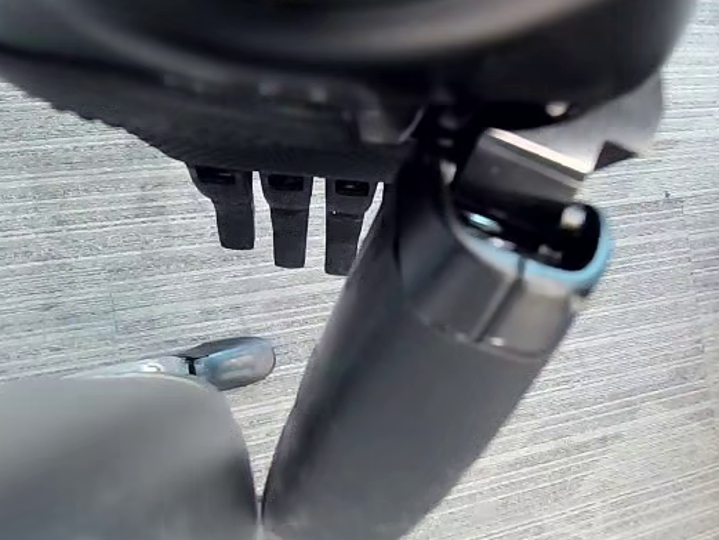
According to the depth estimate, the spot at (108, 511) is 14.1 centimetres from the camera.
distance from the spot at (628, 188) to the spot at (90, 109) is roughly 82.9 centimetres
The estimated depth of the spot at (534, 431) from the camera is 66.0 centimetres.
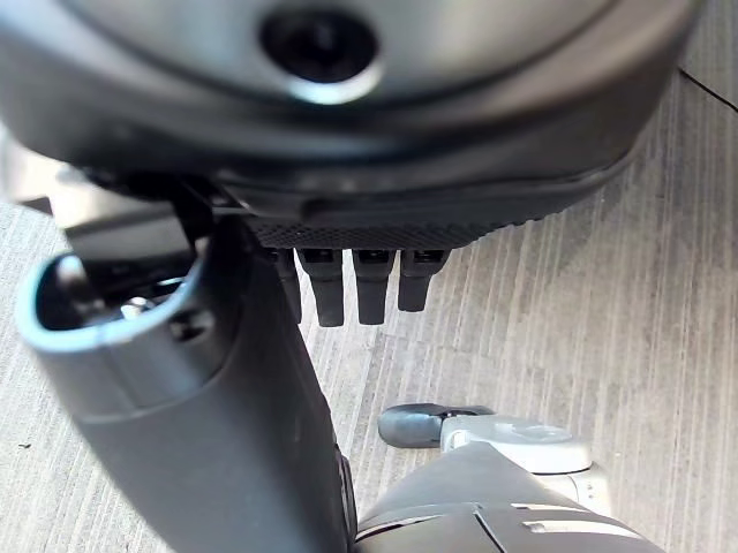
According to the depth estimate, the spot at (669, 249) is 57.2 centimetres from the camera.
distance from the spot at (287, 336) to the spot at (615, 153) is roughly 6.2 centimetres
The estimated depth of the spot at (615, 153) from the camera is 5.4 centimetres.
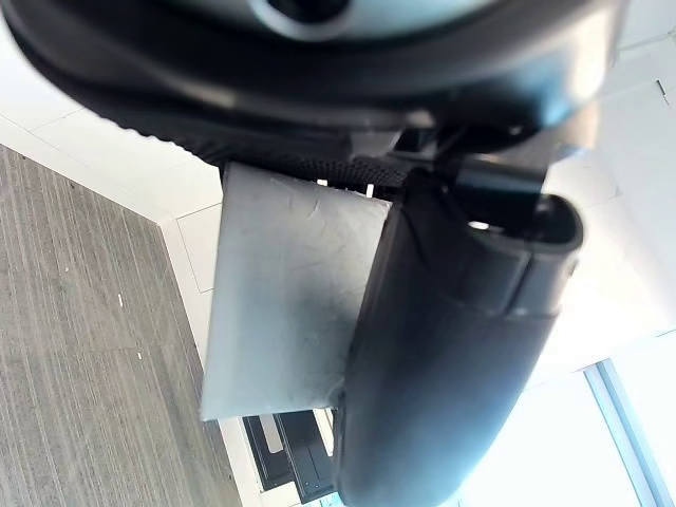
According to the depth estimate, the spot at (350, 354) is 8.3 centimetres from the camera.
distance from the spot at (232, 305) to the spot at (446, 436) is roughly 5.7 centimetres
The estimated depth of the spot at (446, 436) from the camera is 6.5 centimetres.
